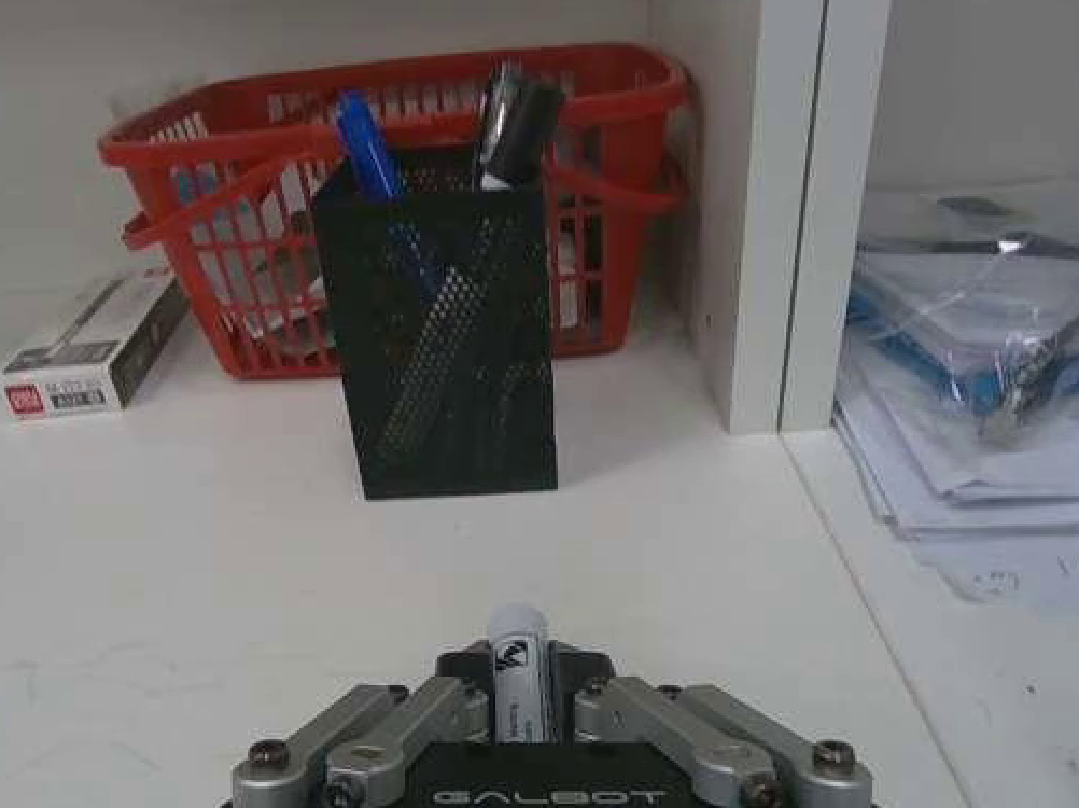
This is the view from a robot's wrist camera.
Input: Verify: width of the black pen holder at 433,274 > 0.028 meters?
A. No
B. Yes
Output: B
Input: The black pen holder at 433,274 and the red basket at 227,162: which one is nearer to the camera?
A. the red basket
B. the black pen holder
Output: B
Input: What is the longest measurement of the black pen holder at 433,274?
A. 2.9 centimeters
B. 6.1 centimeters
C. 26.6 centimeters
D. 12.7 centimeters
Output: D
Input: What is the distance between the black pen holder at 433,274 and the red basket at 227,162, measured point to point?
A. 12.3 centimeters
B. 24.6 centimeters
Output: A
